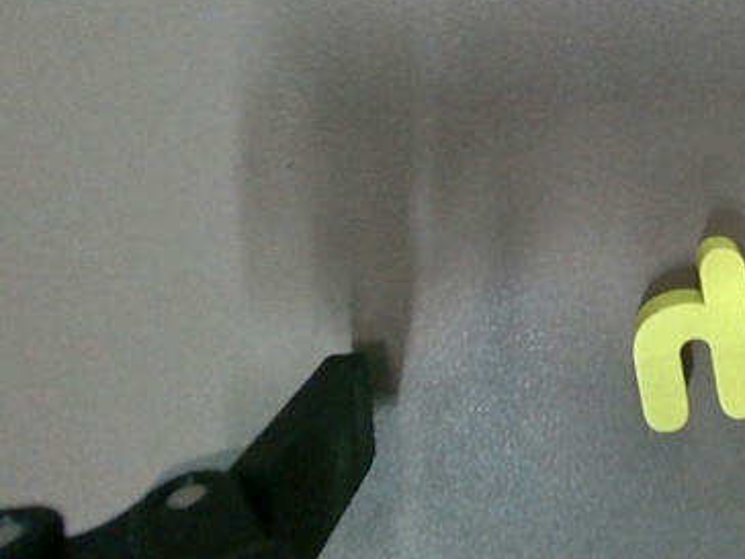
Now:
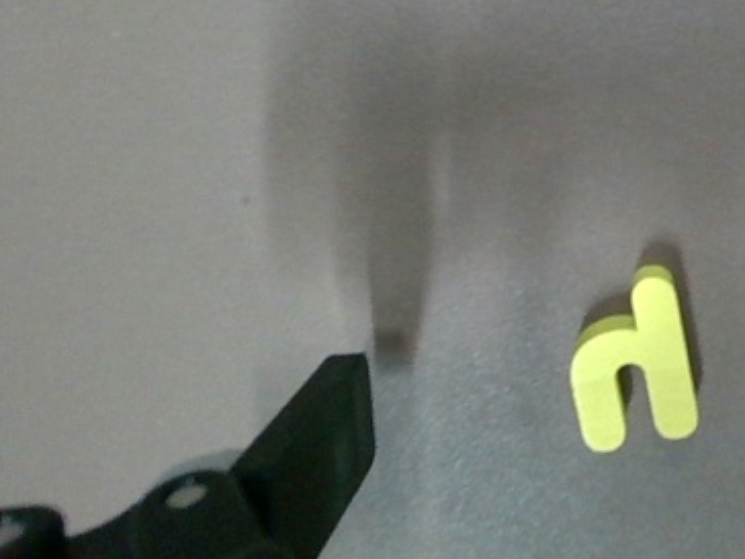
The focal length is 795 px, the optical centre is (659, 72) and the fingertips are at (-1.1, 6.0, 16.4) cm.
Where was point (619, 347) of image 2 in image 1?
[685, 321]
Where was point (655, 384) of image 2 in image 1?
[721, 360]
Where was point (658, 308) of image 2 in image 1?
[727, 280]
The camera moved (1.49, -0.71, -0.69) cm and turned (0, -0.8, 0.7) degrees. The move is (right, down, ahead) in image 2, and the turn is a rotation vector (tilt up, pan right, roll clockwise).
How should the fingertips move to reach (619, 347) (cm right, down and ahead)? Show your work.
Same point in image 1: (685, 321)
Lens distortion: small
Corrected for the turn = (685, 321) rotated by (0, 0.8, -0.7) degrees = (699, 321)
Parallax in x = 699 - 619 = 80 px
Pixels from centre = 699 - 659 = 40 px
Depth = (focal length × move right - pixels from centre × move ahead) / parallax = (795 × 1.49 - 40 × (-0.69)) / 80 = (1184.55 - (-27.6)) / 80 = 1212.15 / 80 = 15.2 cm
Right of the camera = (x - centre x) × depth / focal length = (619 - 659) × 15.2 / 795 = -0.8 cm
Down from the camera = (y - centre y) × depth / focal length = (347 - 72) × 15.2 / 795 = 5.3 cm
Offset = (right, down, depth) - fingertips = (-0.8, 5.3, 15.2) - (-1.1, 6.0, 16.4) = (0.3, -0.7, -1.2) cm
Between the fingers? yes
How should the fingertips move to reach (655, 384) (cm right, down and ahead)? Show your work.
Same point in image 1: (721, 360)
Lens distortion: small
Corrected for the turn = (721, 360) rotated by (0, 0.8, -0.7) degrees = (736, 360)
Parallax in x = 736 - 655 = 81 px
Pixels from centre = 736 - 659 = 77 px
Depth = (focal length × move right - pixels from centre × move ahead) / parallax = (795 × 1.49 - 77 × (-0.69)) / 81 = (1184.55 - (-53.13)) / 81 = 1237.68 / 81 = 15.3 cm
Right of the camera = (x - centre x) × depth / focal length = (655 - 659) × 15.3 / 795 = -0.1 cm
Down from the camera = (y - centre y) × depth / focal length = (384 - 72) × 15.3 / 795 = 6.0 cm
Offset = (right, down, depth) - fingertips = (-0.1, 6.0, 15.3) - (-1.1, 6.0, 16.4) = (1.0, 0.0, -1.1) cm
Between the fingers? yes
